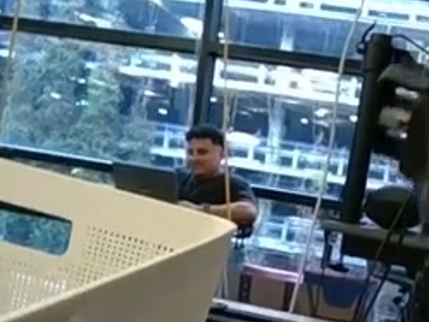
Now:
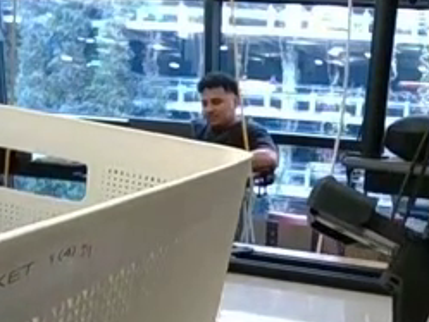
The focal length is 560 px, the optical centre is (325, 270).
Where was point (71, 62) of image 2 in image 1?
[60, 100]
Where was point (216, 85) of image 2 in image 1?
[204, 136]
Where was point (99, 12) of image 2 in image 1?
[93, 55]
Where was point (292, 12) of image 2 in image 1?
[282, 73]
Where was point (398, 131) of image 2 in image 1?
[378, 199]
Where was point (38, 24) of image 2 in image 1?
[32, 61]
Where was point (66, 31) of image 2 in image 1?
[58, 70]
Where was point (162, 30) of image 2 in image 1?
[154, 77]
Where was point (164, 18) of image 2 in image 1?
[157, 66]
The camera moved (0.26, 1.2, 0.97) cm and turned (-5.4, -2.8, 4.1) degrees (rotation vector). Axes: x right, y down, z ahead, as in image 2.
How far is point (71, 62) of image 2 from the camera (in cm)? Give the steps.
Same point in image 1: (60, 100)
Lens distortion: small
Corrected for the turn = (60, 100) rotated by (5.4, 2.8, -4.1) degrees = (72, 64)
Shift in y = 64 − 62 = 2 px, too small to triangulate
Depth by eye ≈ 332.2 cm
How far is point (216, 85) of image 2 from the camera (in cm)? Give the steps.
Same point in image 1: (204, 136)
Lens distortion: small
Corrected for the turn = (204, 136) rotated by (5.4, 2.8, -4.1) degrees = (218, 89)
Shift in y = 89 − 85 = 4 px, too small to triangulate
Depth by eye ≈ 251.3 cm
